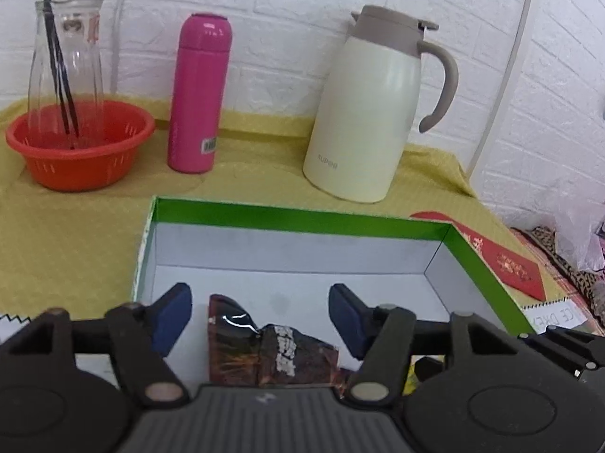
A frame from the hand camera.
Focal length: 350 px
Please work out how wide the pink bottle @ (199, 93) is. 6.2 centimeters.
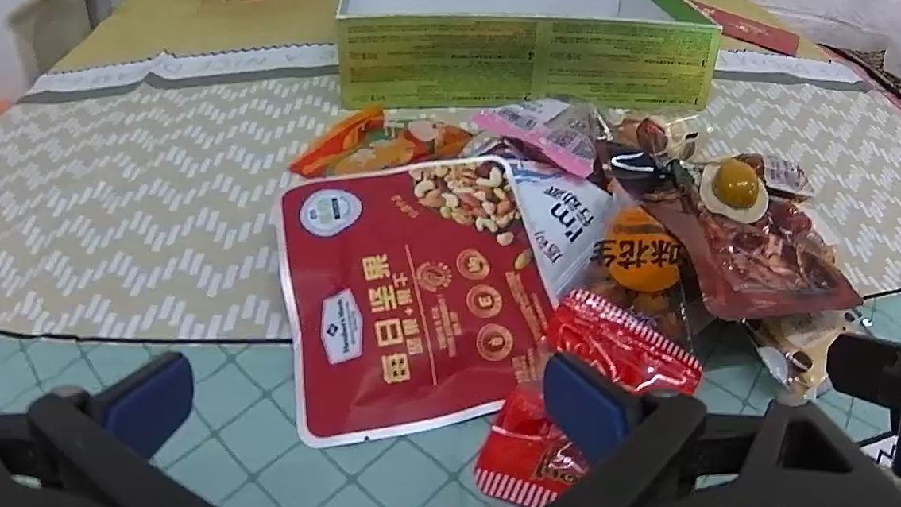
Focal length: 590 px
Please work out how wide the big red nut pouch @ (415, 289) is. 10.9 centimeters.
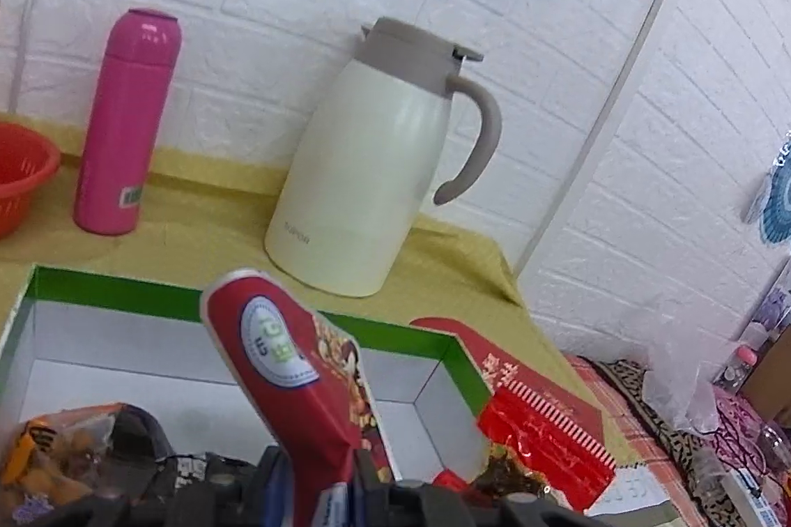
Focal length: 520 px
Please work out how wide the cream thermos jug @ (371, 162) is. 14.7 centimeters.
